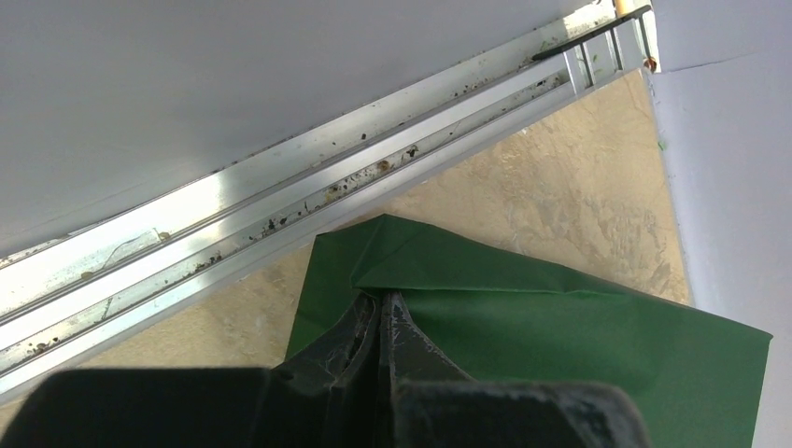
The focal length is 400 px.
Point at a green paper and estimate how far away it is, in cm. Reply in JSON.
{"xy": [526, 319], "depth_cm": 17.6}
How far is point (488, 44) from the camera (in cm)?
26.8
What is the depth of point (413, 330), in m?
0.098
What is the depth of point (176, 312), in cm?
17.7
